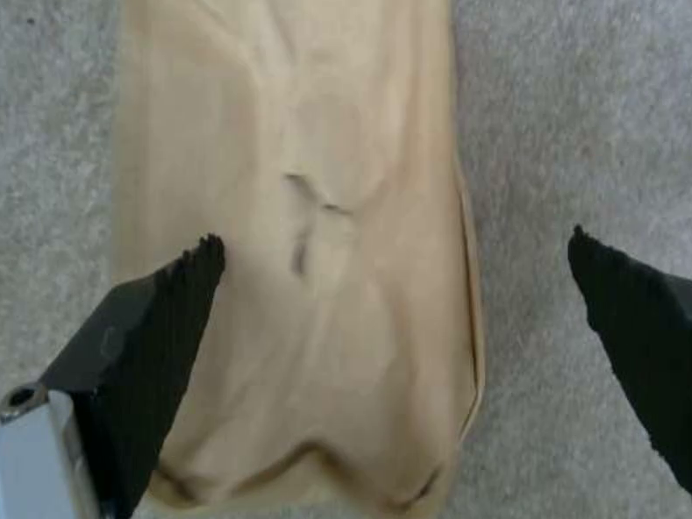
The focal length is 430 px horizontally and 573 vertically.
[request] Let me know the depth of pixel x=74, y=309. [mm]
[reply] 173 mm
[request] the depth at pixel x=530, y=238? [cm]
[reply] 15 cm
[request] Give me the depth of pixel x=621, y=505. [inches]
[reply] 6 in
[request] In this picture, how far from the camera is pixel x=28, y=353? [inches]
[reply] 7 in
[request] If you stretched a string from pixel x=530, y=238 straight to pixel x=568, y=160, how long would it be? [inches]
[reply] 1 in
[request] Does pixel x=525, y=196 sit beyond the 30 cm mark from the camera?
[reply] No
